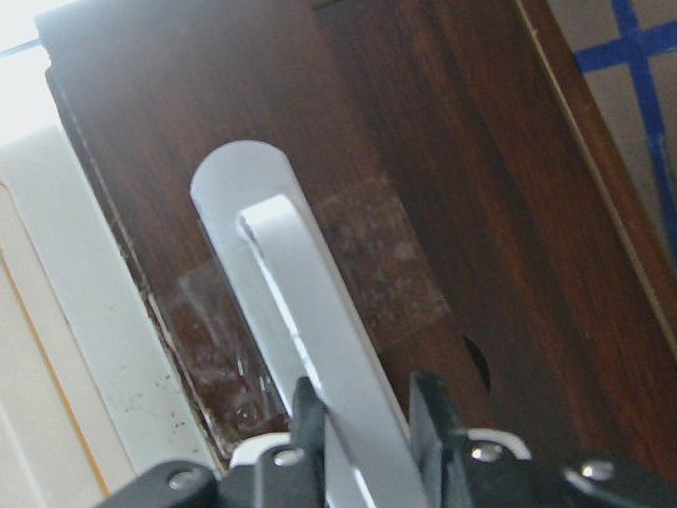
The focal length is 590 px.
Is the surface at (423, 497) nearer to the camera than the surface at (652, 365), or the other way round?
the surface at (423, 497)

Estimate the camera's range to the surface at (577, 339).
24.5 cm

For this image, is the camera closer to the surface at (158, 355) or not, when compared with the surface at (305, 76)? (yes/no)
no

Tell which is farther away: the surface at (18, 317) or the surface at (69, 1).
the surface at (18, 317)

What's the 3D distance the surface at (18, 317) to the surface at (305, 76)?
13.7 cm

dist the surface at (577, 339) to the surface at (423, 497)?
13.2 cm

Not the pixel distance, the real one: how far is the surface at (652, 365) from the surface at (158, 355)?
20.3 cm

